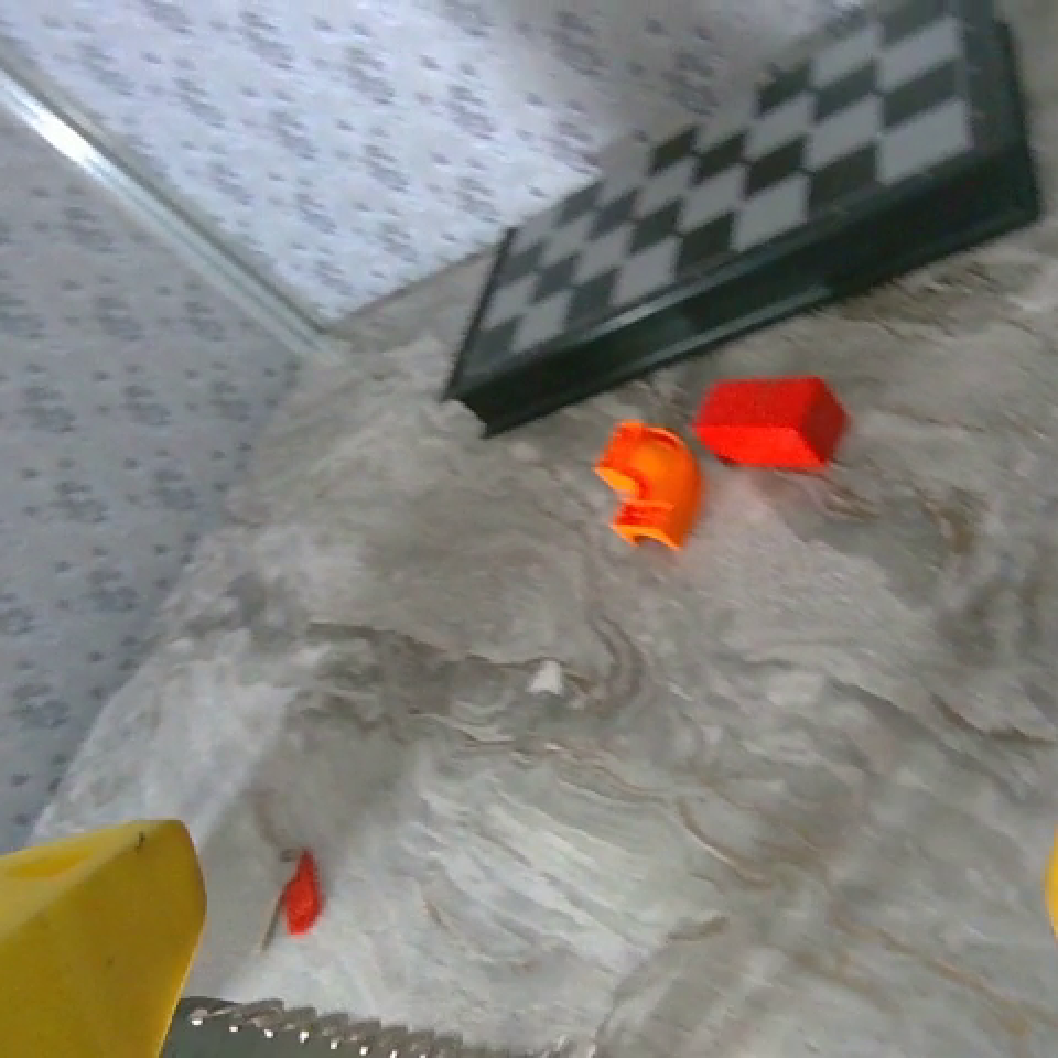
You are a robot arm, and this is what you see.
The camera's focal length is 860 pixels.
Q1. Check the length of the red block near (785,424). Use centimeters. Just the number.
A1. 6.8

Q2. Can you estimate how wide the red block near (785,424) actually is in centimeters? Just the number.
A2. 3.8

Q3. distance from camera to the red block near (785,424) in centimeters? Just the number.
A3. 36.5

